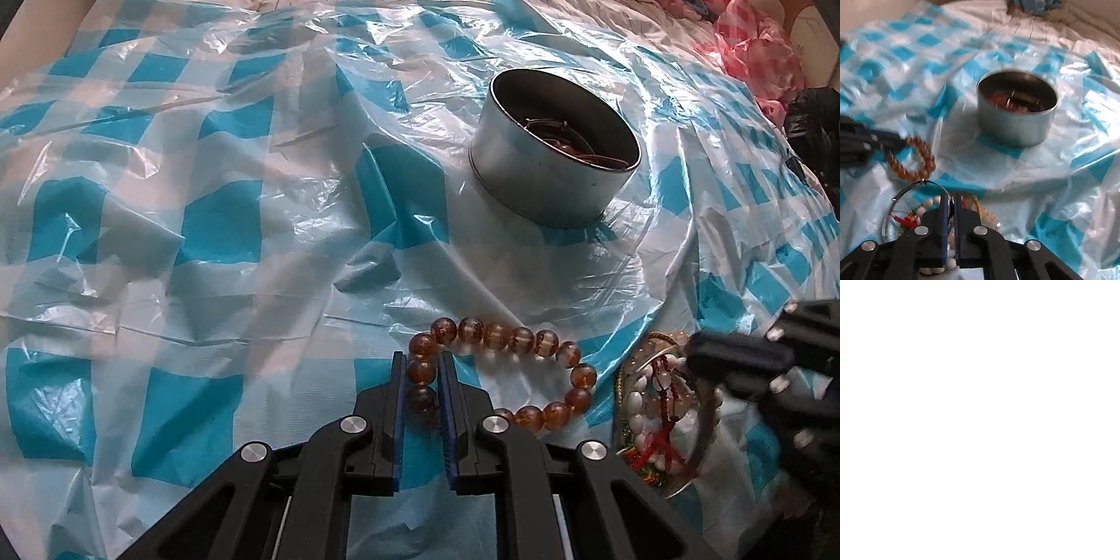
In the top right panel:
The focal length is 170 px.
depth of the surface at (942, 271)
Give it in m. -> 0.092 m.
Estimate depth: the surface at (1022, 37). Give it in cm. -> 47.8 cm.
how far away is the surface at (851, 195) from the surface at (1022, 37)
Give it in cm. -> 59.7 cm.
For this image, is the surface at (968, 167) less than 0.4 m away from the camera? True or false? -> True.
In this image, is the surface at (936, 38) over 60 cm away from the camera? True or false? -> False.
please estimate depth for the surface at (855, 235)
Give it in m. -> 0.102 m.
